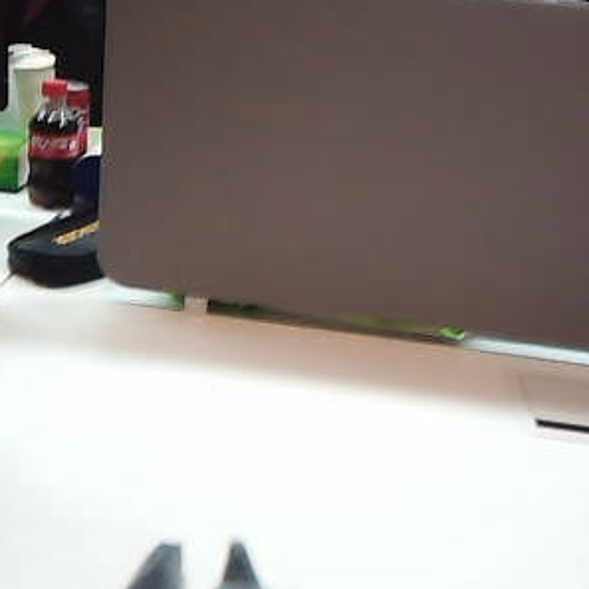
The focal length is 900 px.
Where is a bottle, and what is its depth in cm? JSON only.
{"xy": [56, 147], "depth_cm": 115.0}
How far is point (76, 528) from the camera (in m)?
0.58
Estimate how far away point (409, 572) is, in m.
0.57
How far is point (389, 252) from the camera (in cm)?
87.4
